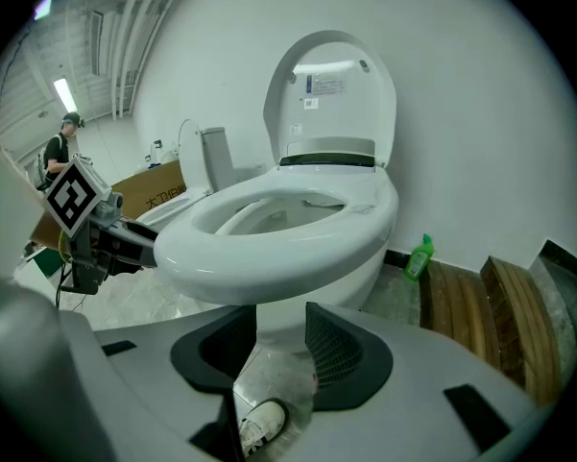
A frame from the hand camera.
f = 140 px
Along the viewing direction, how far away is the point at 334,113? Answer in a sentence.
The point at 334,113 lies at roughly 39.1 cm from the camera.

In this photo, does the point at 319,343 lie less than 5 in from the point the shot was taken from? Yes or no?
Yes

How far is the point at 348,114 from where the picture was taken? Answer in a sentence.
The distance from the camera to the point at 348,114 is 37.3 cm.

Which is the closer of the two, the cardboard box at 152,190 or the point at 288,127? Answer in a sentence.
The cardboard box at 152,190 and the point at 288,127 differ in depth, and the closer of them is the point at 288,127.

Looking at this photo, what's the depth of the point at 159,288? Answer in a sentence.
Looking through the camera, the point at 159,288 is about 64.2 cm away.

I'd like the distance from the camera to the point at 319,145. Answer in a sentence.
The point at 319,145 has a depth from the camera of 45.7 cm.

